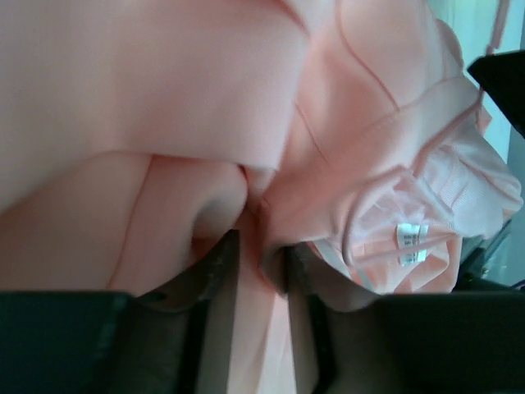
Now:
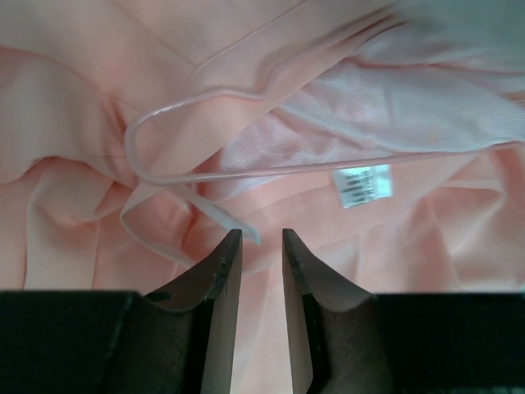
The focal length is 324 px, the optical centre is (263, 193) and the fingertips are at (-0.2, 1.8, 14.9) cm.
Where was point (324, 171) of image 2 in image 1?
[394, 227]
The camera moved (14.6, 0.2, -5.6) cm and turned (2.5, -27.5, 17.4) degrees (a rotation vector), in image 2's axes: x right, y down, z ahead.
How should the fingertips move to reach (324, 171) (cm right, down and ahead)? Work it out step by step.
Same point in image 1: (394, 227)
Lens distortion: small
With the camera's turn undone = (394, 227) rotated by (-2.5, 27.5, -17.4) degrees = (651, 170)
Disparity in x = 651 - 324 = 327 px
Pixels from centre = 651 - 263 = 388 px
Depth = (focal length * move right - pixels from centre * move ahead) / disparity = (324 * 14.6 - 388 * (-5.6)) / 327 = (4730.4 - (-2172.8)) / 327 = 6903.2 / 327 = 21.1 cm
Right of the camera = (x - centre x) * depth / focal length = (324 - 263) * 21.1 / 324 = 4.0 cm
Down from the camera = (y - centre y) * depth / focal length = (171 - 193) * 21.1 / 324 = -1.4 cm
Offset = (right, down, depth) - fingertips = (4.0, -1.4, 21.1) - (-0.2, 1.8, 14.9) = (4.2, -3.2, 6.2) cm
Would closing now pinch that exact spot? no
